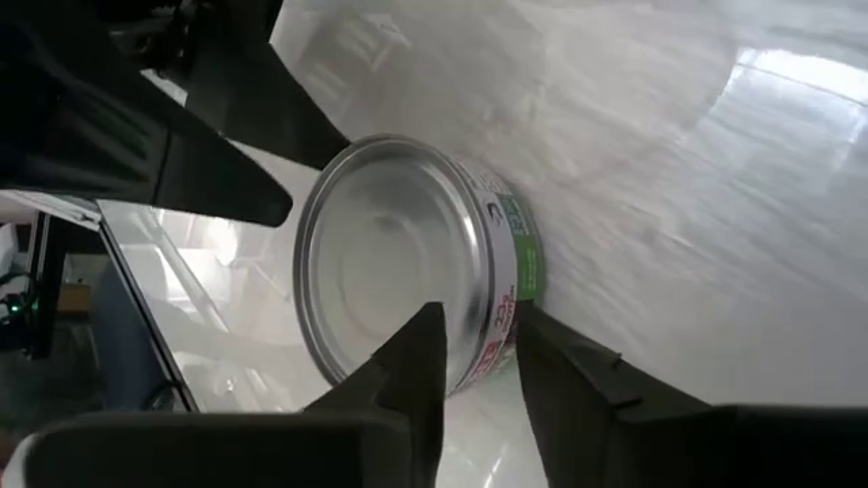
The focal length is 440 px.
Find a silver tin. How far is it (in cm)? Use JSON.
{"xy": [417, 236], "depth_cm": 12.4}
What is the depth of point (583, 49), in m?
0.13
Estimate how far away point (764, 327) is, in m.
0.10
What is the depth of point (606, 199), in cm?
12.4
